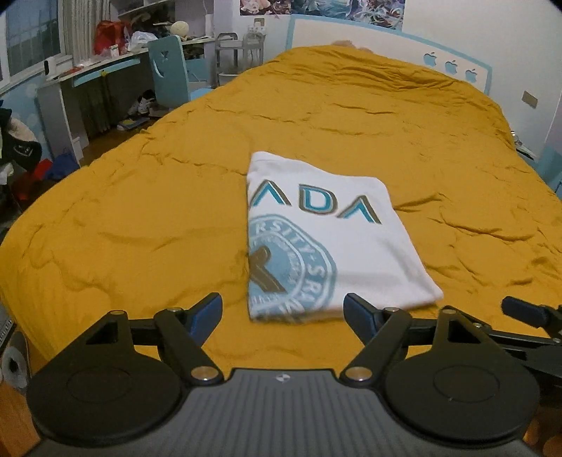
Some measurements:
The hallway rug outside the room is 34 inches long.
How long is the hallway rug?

34 inches

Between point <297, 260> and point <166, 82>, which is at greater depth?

point <166, 82>

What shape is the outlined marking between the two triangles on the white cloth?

Hexagon

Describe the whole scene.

A bed with a mustard-yellow cover fills most of a bedroom, and a white patterned cloth lies on it. Black gripper parts reach in from the bottom edge. A desk and a blue chair stand in the back left, and a pale headboard is at the far end of the bed.

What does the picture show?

A folded white cloth with blue-grey patterns lies on a yellow-covered bed, with black gripper parts in the foreground.

